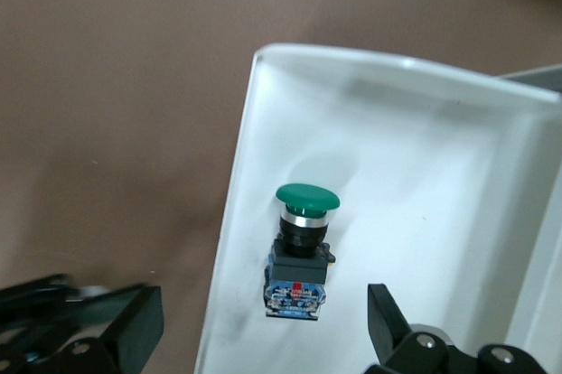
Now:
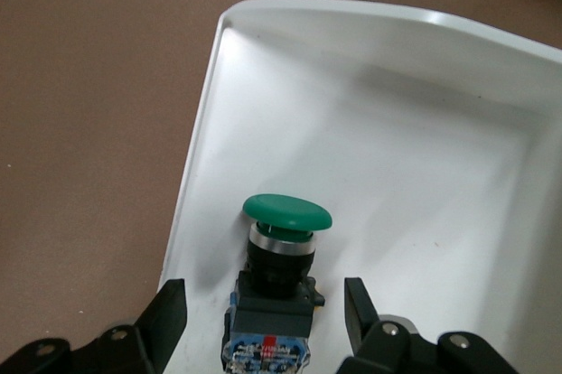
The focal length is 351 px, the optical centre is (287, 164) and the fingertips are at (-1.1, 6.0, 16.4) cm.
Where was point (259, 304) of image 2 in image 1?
[289, 261]
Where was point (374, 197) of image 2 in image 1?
[375, 183]
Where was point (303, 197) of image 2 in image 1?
[318, 184]
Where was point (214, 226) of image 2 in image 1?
[255, 206]
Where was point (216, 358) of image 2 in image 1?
[260, 299]
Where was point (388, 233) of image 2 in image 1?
[387, 210]
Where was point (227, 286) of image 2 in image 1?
[265, 250]
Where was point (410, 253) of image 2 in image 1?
[404, 225]
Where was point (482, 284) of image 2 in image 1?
[462, 246]
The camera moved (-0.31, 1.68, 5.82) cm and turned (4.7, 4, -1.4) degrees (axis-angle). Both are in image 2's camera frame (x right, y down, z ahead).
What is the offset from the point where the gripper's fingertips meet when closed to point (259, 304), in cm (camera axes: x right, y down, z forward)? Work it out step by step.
Match in image 1: (289, 261)
Lens distortion: small
With the camera's turn undone = (289, 261) rotated by (-4.7, -4, 1.4) degrees = (261, 293)
Disparity in y = 293 - 304 = -11 px
Pixels from centre = 293 - 164 = 129 px
Depth = (focal length * move down - pixels from centre * move ahead) / disparity = (351 * 1.68 - 129 * 5.82) / (-11) = (589.68 - 750.78) / (-11) = -161.1 / (-11) = 14.6 cm
Right of the camera = (x - centre x) * depth / focal length = (259 - 287) * 14.6 / 351 = -1.2 cm
Down from the camera = (y - centre y) * depth / focal length = (304 - 164) * 14.6 / 351 = 5.8 cm
From the fingertips = (right, down, depth) - fingertips = (-1.2, 5.8, 14.6) - (-1.1, 6.0, 16.4) = (-0.1, -0.2, -1.8) cm
Between the fingers? yes
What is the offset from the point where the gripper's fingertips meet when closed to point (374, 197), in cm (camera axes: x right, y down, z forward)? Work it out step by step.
Match in image 1: (375, 183)
Lens distortion: small
With the camera's turn undone = (375, 183) rotated by (-4.7, -4, 1.4) degrees = (349, 213)
Disparity in x = 349 - 374 = -25 px
Pixels from centre = 349 - 287 = 62 px
Depth = (focal length * move right - pixels from centre * move ahead) / disparity = (351 * (-0.31) - 62 * 5.82) / (-25) = (-108.81 - 360.84) / (-25) = -469.65 / (-25) = 18.8 cm
Right of the camera = (x - centre x) * depth / focal length = (374 - 287) * 18.8 / 351 = 4.7 cm
Down from the camera = (y - centre y) * depth / focal length = (197 - 164) * 18.8 / 351 = 1.8 cm
From the fingertips = (right, down, depth) - fingertips = (4.7, 1.8, 18.8) - (-1.1, 6.0, 16.4) = (5.8, -4.2, 2.4) cm
Between the fingers? no
